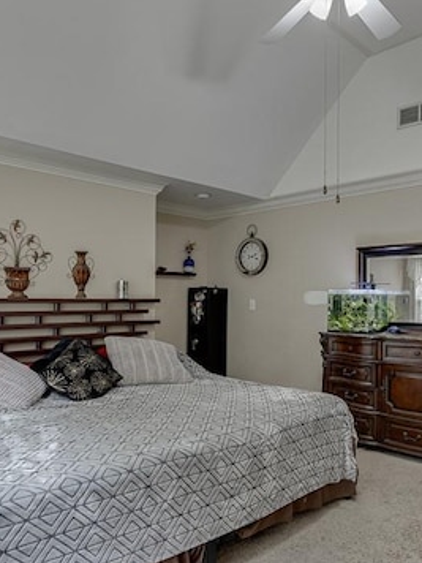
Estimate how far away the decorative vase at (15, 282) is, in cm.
372.1
